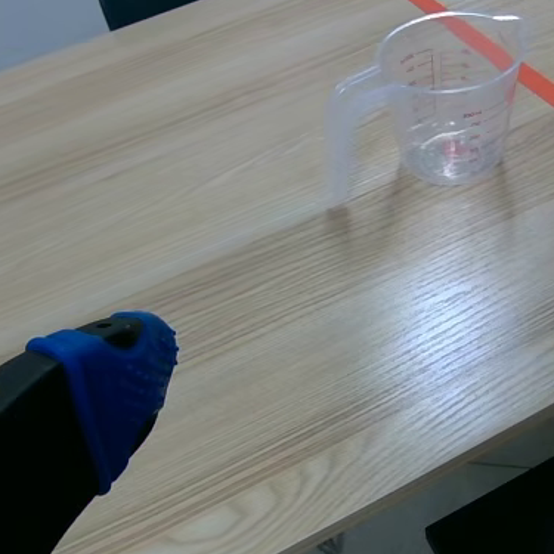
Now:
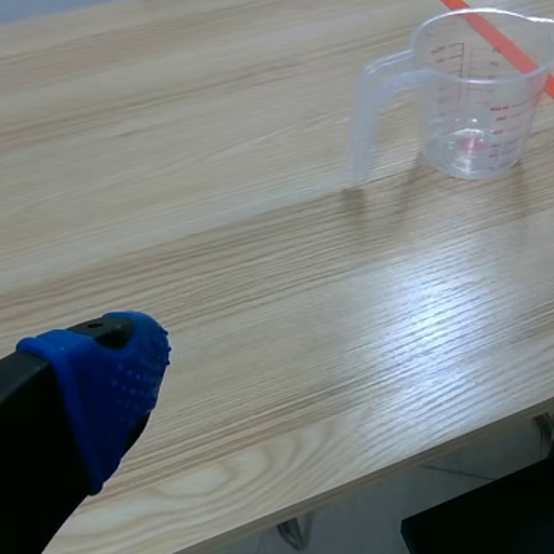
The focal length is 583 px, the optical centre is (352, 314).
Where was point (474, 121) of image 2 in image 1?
[452, 124]
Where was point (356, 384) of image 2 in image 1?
[356, 410]
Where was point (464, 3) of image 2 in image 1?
[434, 2]
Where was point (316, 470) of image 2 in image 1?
[324, 502]
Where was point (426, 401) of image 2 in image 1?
[427, 419]
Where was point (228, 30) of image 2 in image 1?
[201, 57]
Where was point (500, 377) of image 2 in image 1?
[499, 387]
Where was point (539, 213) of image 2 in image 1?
[526, 212]
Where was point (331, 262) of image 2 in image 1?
[322, 286]
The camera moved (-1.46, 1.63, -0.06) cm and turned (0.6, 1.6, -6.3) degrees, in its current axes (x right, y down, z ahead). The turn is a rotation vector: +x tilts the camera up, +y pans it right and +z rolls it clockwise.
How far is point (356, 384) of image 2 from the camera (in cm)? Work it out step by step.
In image 1: (356, 410)
Lens distortion: small
Corrected for the turn = (356, 410) rotated by (-0.6, -1.6, 6.3) degrees = (329, 415)
Parallax in y = 415 - 384 = 31 px
Pixels from centre = 415 - 314 = 101 px
Depth = (focal length · move down - pixels from centre · move ahead) / parallax = (583 · 1.63 - 101 · (-0.06)) / 31 = (950.29 - (-6.06)) / 31 = 956.35 / 31 = 30.9 cm
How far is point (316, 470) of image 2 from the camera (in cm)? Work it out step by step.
In image 1: (324, 502)
Lens distortion: small
Corrected for the turn = (324, 502) rotated by (-0.6, -1.6, 6.3) degrees = (287, 504)
Parallax in y = 504 - 470 = 34 px
Pixels from centre = 504 - 314 = 190 px
Depth = (focal length · move down - pixels from centre · move ahead) / parallax = (583 · 1.63 - 190 · (-0.06)) / 34 = (950.29 - (-11.4)) / 34 = 961.69 / 34 = 28.3 cm
